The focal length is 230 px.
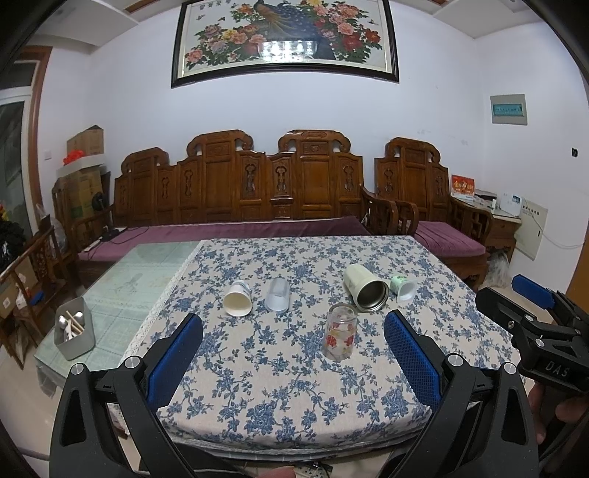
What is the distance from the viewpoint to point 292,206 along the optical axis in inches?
62.92

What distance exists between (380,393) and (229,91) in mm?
1901

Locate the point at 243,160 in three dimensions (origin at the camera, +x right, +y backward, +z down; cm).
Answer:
(-37.4, -153.1, -65.6)

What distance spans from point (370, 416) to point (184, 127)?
1969 millimetres

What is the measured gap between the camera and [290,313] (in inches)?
21.38

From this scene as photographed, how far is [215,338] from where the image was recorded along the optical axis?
459 mm

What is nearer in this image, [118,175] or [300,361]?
[300,361]

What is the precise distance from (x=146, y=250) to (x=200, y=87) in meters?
1.35

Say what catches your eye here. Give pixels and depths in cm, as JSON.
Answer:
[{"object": "floral tablecloth", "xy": [279, 386], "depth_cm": 35.5}, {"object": "cream steel tumbler", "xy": [364, 287], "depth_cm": 54.4}, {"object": "frosted plastic cup", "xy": [278, 295], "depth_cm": 54.3}, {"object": "small green-and-white cup", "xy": [404, 287], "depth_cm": 55.9}, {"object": "carved wooden sofa", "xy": [239, 190], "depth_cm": 157.5}, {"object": "white paper cup", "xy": [239, 298], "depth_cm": 52.0}]

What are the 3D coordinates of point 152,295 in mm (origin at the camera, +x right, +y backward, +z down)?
(-441, -592, 142)

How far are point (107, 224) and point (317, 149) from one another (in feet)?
6.10

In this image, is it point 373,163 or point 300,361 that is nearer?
point 300,361

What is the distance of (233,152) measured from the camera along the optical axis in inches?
59.56

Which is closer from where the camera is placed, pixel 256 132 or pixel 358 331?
pixel 358 331

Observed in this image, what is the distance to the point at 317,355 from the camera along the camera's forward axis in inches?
16.62

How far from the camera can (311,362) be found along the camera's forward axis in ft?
1.33

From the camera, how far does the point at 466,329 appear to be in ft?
1.42

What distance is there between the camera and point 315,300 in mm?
588
